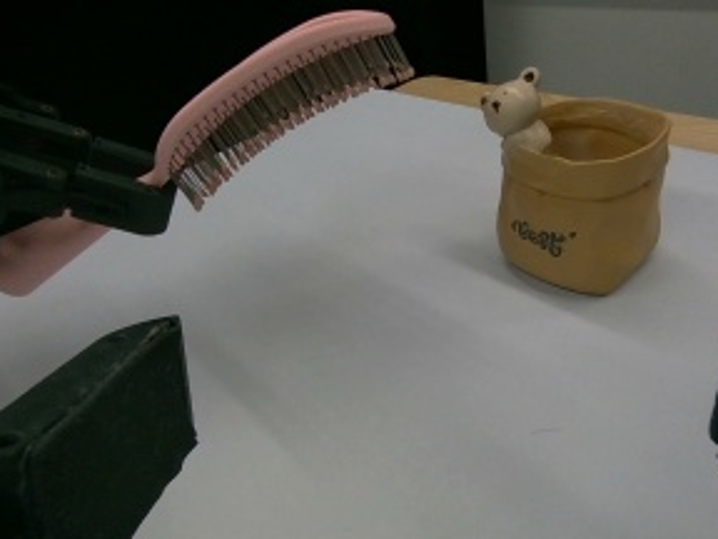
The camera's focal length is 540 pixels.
What does the tan cup measure across? Round it. Reply in plain English. My estimate is 7 cm.
